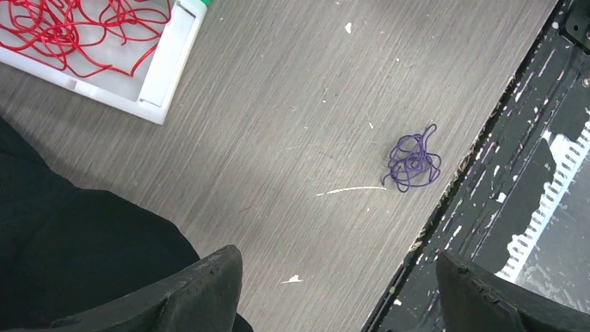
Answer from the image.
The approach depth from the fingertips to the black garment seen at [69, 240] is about five centimetres.
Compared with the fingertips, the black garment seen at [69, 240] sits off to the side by seventeen centimetres to the left.
